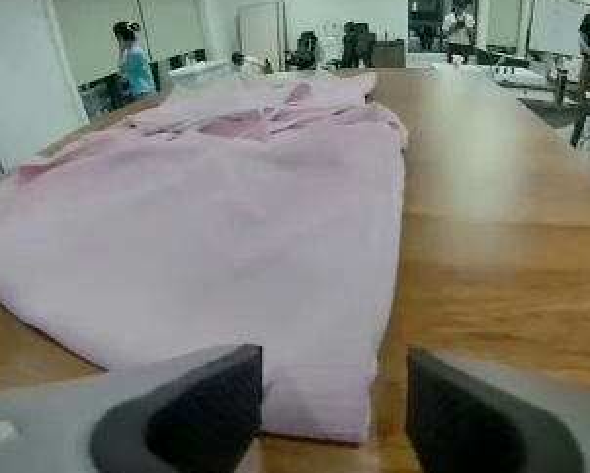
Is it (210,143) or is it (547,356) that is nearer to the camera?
(547,356)

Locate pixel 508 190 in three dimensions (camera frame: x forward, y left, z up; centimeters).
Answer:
(21.0, -18.2, 3.6)

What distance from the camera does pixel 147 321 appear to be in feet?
0.51

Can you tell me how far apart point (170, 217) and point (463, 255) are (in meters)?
0.22

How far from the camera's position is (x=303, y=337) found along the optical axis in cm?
13.3

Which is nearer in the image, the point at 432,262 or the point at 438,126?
the point at 432,262

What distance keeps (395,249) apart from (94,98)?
190.58 inches

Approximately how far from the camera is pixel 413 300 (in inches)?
5.95

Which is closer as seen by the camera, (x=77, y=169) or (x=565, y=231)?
(x=565, y=231)

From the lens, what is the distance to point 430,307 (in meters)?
0.14

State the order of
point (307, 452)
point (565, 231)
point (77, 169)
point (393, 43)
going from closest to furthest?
point (307, 452) → point (565, 231) → point (77, 169) → point (393, 43)

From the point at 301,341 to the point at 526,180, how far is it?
244 millimetres

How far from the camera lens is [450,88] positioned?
485mm

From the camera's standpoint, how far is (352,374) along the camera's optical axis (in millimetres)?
114

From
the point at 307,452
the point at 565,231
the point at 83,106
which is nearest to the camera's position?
the point at 307,452

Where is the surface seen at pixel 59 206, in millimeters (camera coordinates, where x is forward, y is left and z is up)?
(283, 259, 27)

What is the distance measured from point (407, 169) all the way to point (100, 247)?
10.76 inches

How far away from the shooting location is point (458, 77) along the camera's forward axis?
0.57 meters

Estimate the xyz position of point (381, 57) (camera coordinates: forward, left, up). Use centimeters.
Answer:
(511.0, -169.9, 359.9)

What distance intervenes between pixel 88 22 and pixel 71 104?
1.27 m

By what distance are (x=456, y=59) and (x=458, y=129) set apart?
3725mm

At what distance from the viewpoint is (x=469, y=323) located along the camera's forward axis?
133 mm

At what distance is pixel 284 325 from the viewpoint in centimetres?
14.1
